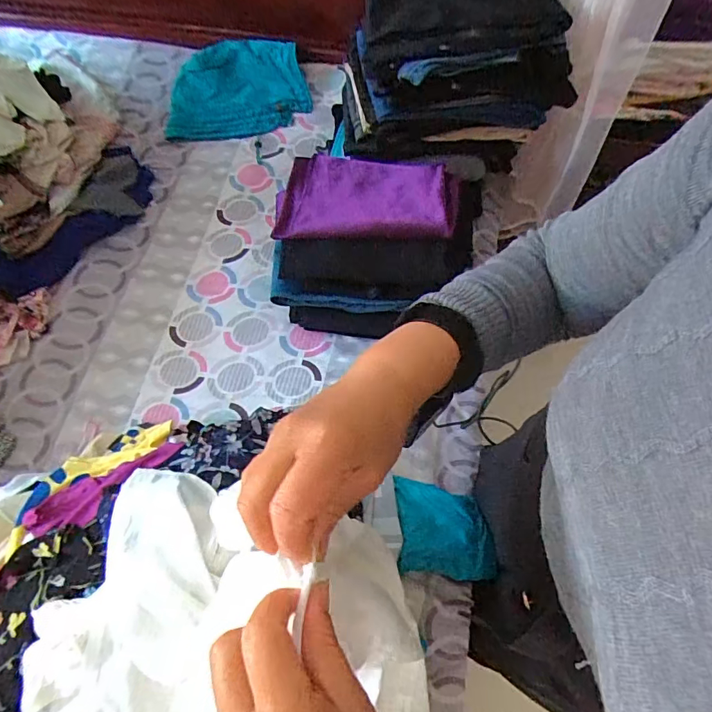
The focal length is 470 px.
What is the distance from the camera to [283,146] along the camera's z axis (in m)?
1.155

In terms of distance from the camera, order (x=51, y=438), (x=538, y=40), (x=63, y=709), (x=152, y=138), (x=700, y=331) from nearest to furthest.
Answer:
(x=700, y=331), (x=63, y=709), (x=538, y=40), (x=51, y=438), (x=152, y=138)

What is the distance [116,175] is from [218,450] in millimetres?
793

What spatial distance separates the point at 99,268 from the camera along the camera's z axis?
1.018m

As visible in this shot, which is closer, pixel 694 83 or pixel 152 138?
pixel 694 83

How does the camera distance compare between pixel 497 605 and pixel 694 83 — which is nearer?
pixel 497 605

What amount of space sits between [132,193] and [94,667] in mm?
953

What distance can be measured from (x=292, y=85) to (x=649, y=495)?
1.301 m

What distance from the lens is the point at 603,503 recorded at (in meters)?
0.200

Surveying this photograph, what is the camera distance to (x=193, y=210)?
1.098m

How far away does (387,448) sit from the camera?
10.65 inches

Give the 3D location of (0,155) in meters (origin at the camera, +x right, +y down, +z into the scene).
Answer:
(-0.713, -0.403, 0.944)

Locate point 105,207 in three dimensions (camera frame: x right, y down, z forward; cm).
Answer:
(-56.6, -33.6, 106.2)

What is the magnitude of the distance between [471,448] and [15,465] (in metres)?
0.812

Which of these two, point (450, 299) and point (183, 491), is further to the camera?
point (183, 491)

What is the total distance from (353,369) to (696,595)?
19.2cm

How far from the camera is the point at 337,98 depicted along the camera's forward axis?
3.911 feet

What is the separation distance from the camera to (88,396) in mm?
885

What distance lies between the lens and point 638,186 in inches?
10.86

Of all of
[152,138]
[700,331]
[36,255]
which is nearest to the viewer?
[700,331]

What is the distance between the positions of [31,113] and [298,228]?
0.692 meters

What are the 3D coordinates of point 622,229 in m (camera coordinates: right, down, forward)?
(0.160, -0.076, 0.283)

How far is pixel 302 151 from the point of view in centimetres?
116.1
